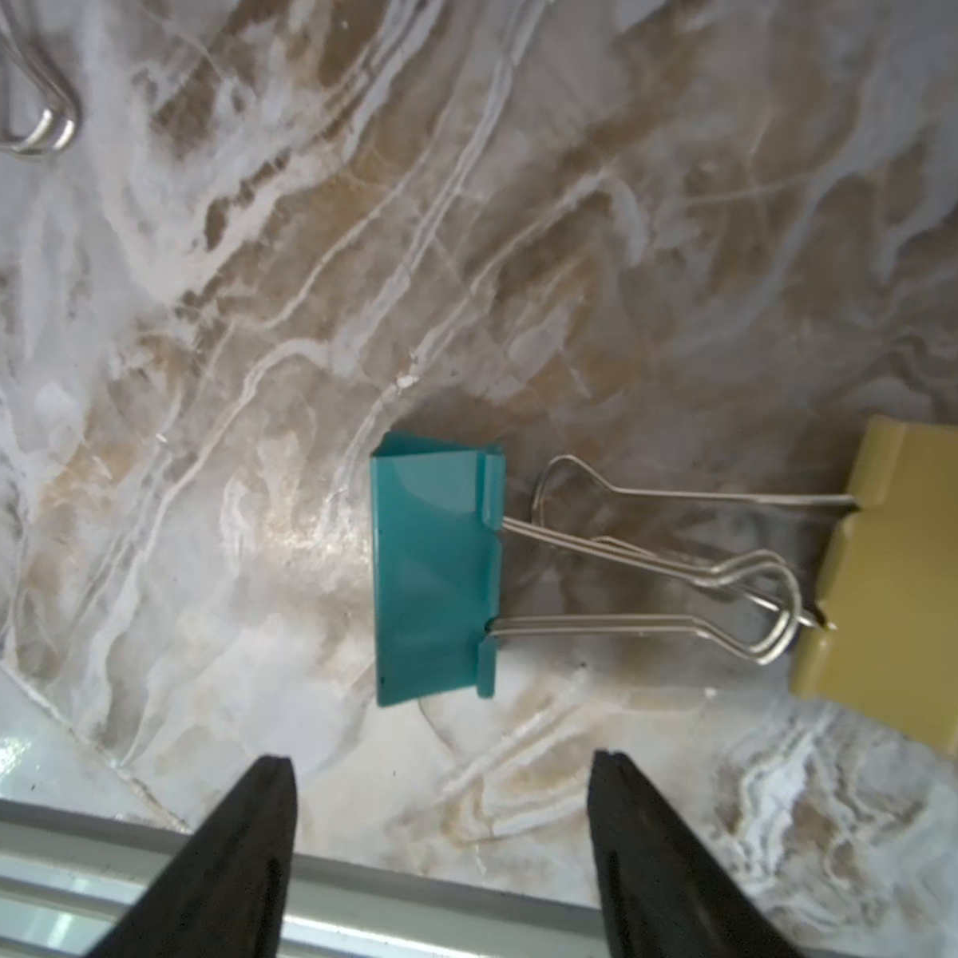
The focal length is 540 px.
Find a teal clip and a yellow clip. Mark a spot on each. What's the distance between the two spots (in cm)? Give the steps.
Teal clip: at (431, 572), depth ≈ 10.6 cm
Yellow clip: at (934, 579), depth ≈ 8.9 cm
Difference in the image plane ≈ 8.4 cm
Depth difference = 10.6 - 8.9 = 1.7 cm
Straight-line distance = √(difference in the image plane² + depth difference²) = √(8.4² + 1.7²) = 8.6 cm
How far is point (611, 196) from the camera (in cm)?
9.5
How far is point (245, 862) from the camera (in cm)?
7.3
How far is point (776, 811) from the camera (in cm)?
12.3
